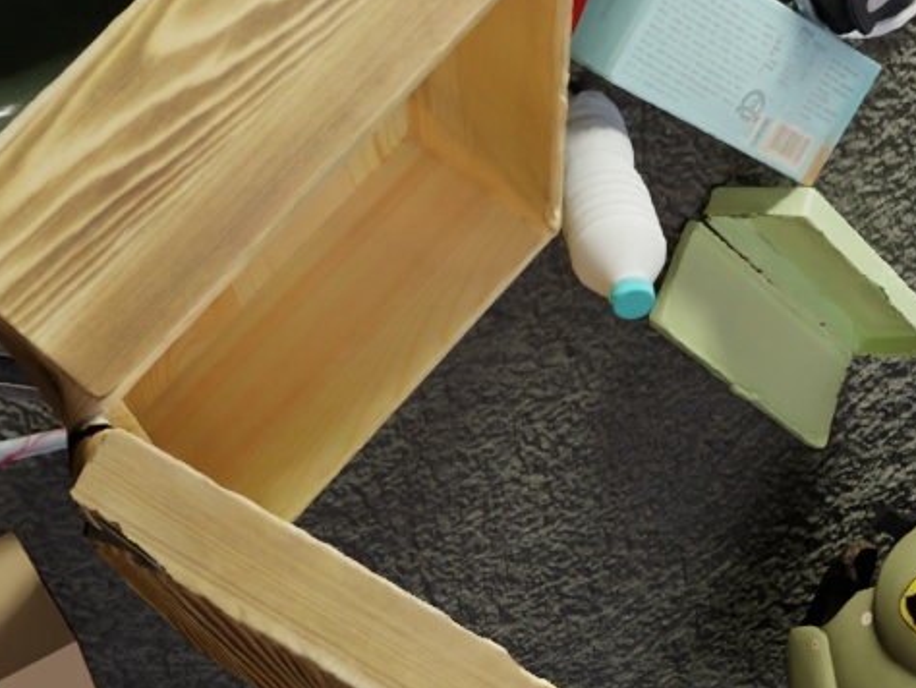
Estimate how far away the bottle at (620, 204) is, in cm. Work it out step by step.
Edges: (569, 98), (642, 319)
Physical size ≈ 11.1 cm
Size in pixels = sqrt((642 - 569)^2 + (319 - 98)^2) = 233 px
Focal length ≈ 1770 px
Depth = focal length * physical size / size in pixels = 1770 * 11.1 / 233 = 84.3 cm
